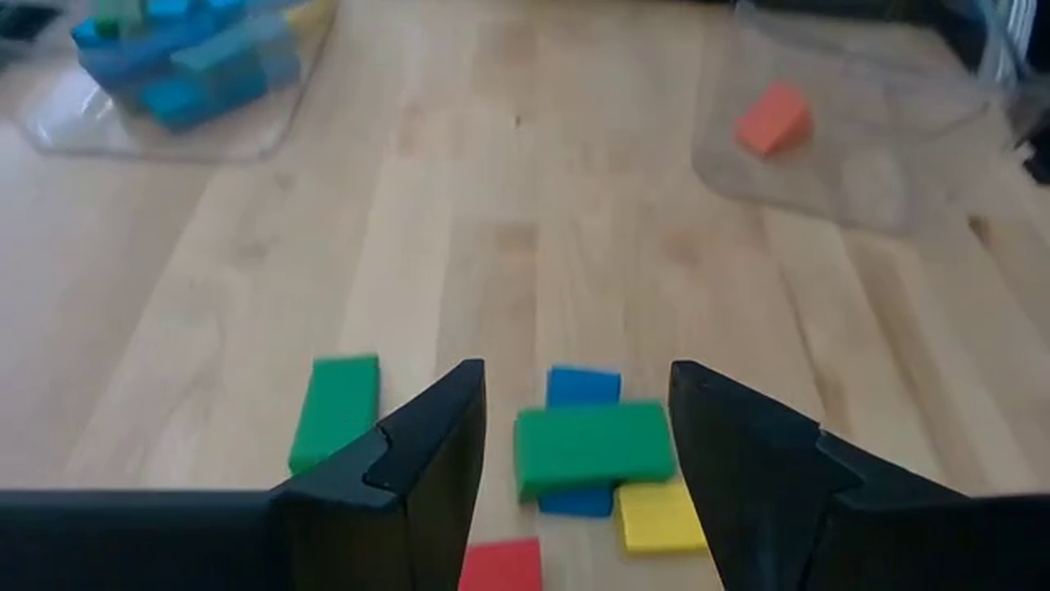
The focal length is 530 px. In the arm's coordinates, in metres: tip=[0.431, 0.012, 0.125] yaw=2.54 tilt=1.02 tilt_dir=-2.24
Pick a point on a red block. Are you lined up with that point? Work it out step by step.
Red block: pixel (501, 565)
Spot straight below the gripper: (530, 532)
Error right in the image ≈ -0.010 m
Error up in the image ≈ -0.010 m
Image right, in the arm's axes = (cos(yaw), sin(yaw)) = (cos(2.54), sin(2.54)) = (-0.824, 0.566)
Image up, in the arm's axes = (-sin(yaw), cos(yaw)) = (-0.566, -0.824)
Move = error right × image right + error up × image up = -0.010 × (-0.824, 0.566) + (-0.010) × (-0.566, -0.824) = (0.014, 0.003) m
Target = tip + move = (0.431, 0.012) + (0.014, 0.003) = (0.445, 0.015) m
Length of the move = √(0.014² + 0.003²) = 0.014 m
Lined up (within 0.02 m)? 0.014 < 0.02, so yes
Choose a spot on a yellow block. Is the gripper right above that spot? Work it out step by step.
Yellow block: pixel (653, 506)
Spot straight below the gripper: (530, 532)
Error right in the image ≈ 0.049 m
Error up in the image ≈ 0.013 m
Image right, in the arm's axes = (cos(yaw), sin(yaw)) = (cos(2.54), sin(2.54)) = (-0.824, 0.566)
Image up, in the arm's axes = (-sin(yaw), cos(yaw)) = (-0.566, -0.824)
Move = error right × image right + error up × image up = 0.049 × (-0.824, 0.566) + 0.013 × (-0.566, -0.824) = (-0.048, 0.017) m
Target = tip + move = (0.431, 0.012) + (-0.048, 0.017) = (0.383, 0.029) m
Length of the move = √((-0.048)² + 0.017²) = 0.051 m
Lined up (within 0.02 m)? 0.051 ≥ 0.02, so no
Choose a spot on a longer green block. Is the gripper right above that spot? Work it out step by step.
Longer green block: pixel (584, 445)
Spot straight below the gripper: (530, 532)
Error right in the image ≈ 0.020 m
Error up in the image ≈ 0.031 m
Image right, in the arm's axes = (cos(yaw), sin(yaw)) = (cos(2.54), sin(2.54)) = (-0.824, 0.566)
Image up, in the arm's axes = (-sin(yaw), cos(yaw)) = (-0.566, -0.824)
Move = error right × image right + error up × image up = 0.020 × (-0.824, 0.566) + 0.031 × (-0.566, -0.824) = (-0.034, -0.014) m
Target = tip + move = (0.431, 0.012) + (-0.034, -0.014) = (0.397, -0.002) m
Length of the move = √((-0.034)² + (-0.014)²) = 0.037 m
Lined up (within 0.02 m)? 0.037 ≥ 0.02, so no
